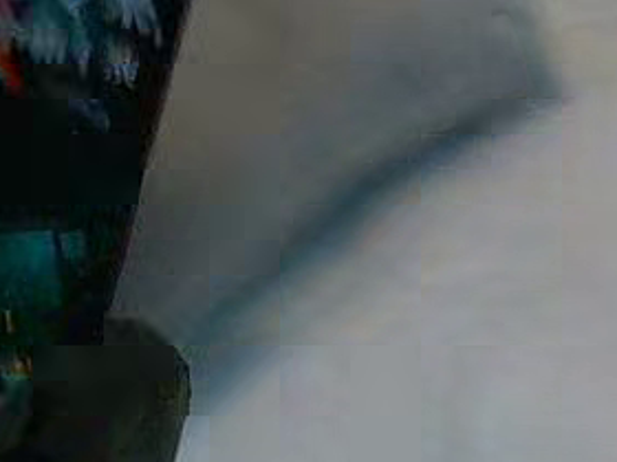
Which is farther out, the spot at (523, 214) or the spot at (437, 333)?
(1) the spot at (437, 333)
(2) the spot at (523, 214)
(2) the spot at (523, 214)
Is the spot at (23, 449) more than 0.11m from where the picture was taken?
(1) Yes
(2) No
(2) No
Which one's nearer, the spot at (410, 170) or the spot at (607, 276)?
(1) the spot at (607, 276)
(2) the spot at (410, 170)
(1) the spot at (607, 276)
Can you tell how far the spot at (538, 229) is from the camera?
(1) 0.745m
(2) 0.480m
(2) 0.480m
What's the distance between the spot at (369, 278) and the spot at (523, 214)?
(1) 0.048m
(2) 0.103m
(2) 0.103m
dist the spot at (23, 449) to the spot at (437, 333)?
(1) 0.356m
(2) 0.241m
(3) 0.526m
(1) 0.356m
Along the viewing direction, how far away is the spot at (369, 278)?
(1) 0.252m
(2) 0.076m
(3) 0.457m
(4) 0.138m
(3) 0.457m
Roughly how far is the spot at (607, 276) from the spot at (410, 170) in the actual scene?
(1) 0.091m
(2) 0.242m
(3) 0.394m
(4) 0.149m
(4) 0.149m
